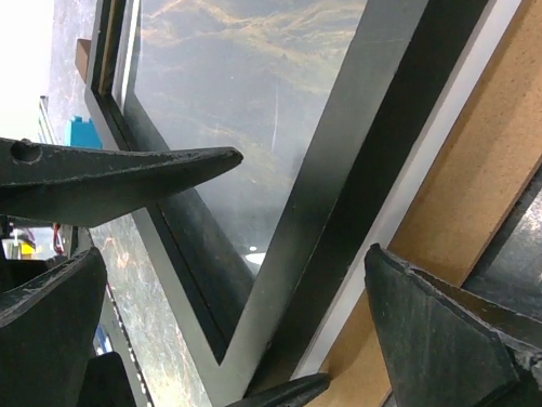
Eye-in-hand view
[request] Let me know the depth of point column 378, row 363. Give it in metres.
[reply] 0.158
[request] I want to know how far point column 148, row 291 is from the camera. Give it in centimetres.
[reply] 35.9
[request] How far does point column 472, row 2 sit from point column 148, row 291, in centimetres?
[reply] 30.6
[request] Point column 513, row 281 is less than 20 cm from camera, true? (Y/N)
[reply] Y
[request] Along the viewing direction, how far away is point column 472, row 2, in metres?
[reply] 0.117
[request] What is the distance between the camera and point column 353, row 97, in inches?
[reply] 5.3
